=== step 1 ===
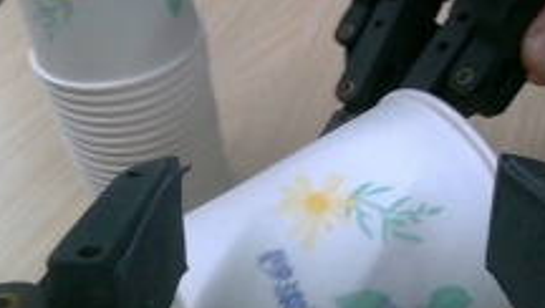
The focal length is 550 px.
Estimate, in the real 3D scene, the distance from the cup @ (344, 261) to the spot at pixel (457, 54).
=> 8 cm
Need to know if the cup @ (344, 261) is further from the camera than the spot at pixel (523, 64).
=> No
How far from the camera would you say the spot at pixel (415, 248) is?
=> 12 cm
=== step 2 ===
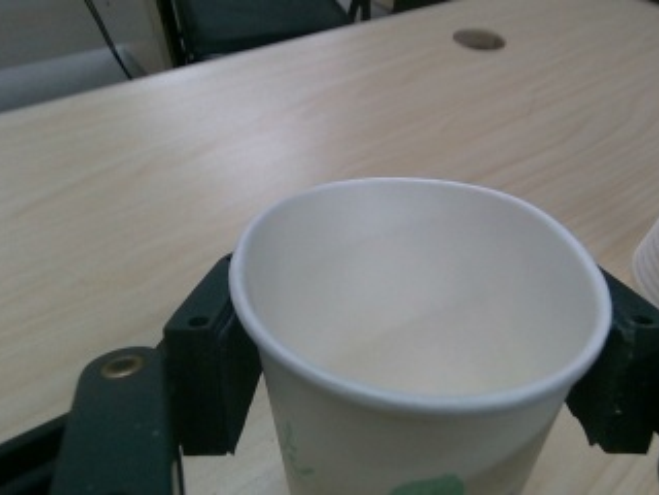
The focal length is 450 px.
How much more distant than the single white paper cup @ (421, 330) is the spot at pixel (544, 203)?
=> 15 cm
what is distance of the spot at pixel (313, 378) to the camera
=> 6 cm
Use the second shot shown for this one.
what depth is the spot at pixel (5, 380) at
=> 18 cm
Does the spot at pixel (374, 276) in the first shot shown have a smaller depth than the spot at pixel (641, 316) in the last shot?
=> No
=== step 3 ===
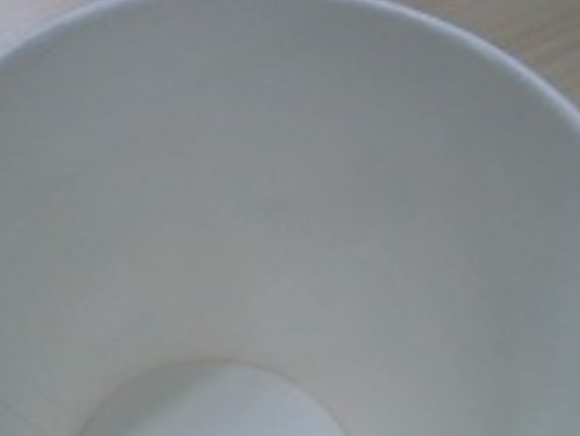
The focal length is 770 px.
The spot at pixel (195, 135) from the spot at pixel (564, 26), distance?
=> 18 cm
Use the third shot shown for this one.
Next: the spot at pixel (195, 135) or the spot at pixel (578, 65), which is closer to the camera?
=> The spot at pixel (195, 135)
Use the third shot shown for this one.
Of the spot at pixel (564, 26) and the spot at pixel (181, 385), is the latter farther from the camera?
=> No
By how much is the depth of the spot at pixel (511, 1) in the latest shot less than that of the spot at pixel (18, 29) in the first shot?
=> 19 cm
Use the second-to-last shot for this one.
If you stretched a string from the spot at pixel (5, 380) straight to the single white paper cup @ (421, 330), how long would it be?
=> 17 cm
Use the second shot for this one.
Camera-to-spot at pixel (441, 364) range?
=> 10 cm
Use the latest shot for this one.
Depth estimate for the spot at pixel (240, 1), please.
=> 9 cm
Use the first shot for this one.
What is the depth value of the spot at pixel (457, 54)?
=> 16 cm
